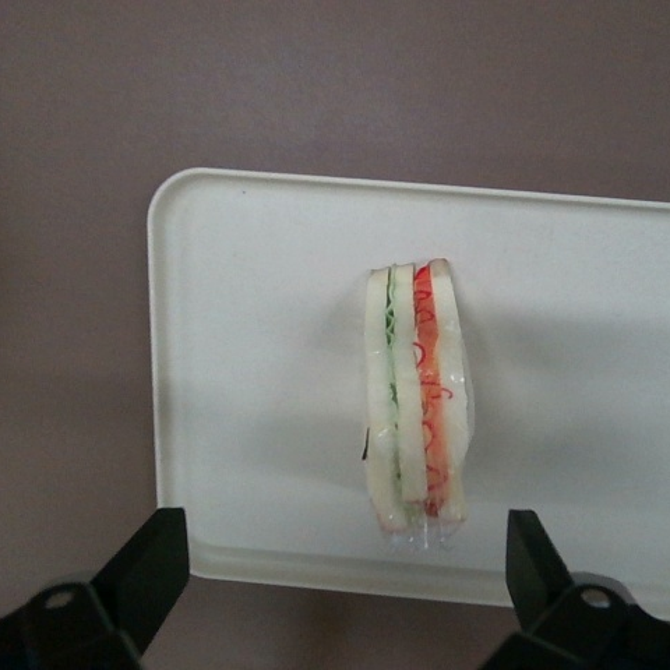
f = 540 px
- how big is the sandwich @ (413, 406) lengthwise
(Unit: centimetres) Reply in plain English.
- Somewhere around 14 cm.
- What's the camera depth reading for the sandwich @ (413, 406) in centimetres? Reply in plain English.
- Roughly 25 cm from the viewpoint.
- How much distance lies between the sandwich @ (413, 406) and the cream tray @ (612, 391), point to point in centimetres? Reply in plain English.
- My estimate is 15 cm.
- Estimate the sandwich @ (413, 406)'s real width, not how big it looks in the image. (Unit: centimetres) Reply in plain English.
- Just about 5 cm.
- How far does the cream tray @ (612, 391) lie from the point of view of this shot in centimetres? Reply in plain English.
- I'd estimate 33 cm.
